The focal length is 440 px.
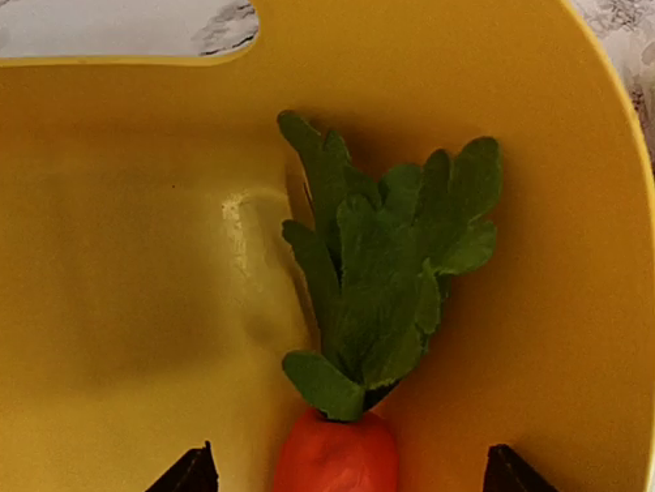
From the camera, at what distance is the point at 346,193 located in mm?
115

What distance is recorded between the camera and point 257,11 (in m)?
0.084

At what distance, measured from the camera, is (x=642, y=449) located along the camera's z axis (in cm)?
5.9

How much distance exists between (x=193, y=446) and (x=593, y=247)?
0.141 m

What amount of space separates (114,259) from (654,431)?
158 millimetres

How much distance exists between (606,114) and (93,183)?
0.153m

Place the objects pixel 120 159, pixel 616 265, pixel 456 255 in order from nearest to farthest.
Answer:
1. pixel 616 265
2. pixel 456 255
3. pixel 120 159

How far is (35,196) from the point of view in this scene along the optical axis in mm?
135

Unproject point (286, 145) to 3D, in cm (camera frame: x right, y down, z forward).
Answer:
(-1.4, -3.3, 14.3)

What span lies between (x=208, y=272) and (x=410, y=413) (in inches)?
3.22

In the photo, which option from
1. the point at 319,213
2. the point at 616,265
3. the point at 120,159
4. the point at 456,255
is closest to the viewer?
the point at 616,265

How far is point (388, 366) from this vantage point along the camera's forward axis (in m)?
0.104

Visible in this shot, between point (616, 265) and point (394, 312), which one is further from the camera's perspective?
point (394, 312)

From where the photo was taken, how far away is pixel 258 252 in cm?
15.4

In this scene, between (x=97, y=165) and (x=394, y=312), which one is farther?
(x=97, y=165)

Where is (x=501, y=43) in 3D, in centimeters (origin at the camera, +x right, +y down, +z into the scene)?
(3.3, -3.8, 7.3)

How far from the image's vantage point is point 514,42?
0.071 metres

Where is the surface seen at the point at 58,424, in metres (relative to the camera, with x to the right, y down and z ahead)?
(-0.099, 0.065, 0.132)

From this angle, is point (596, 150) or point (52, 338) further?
point (52, 338)

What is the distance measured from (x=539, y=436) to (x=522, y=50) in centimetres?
7.9

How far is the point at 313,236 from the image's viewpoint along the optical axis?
0.401ft

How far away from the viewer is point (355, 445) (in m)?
0.119

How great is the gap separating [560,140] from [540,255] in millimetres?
24
